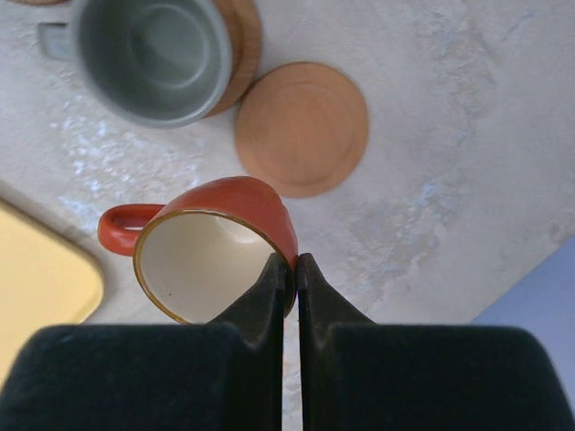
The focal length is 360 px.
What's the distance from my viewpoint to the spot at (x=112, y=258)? 10.5 in
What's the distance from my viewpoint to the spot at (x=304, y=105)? 9.0 in
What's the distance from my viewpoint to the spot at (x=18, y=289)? 10.4 in
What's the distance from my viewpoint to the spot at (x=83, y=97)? 8.5 in
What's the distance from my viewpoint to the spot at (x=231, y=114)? 9.1 in
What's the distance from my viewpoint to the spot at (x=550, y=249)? 12.9 in
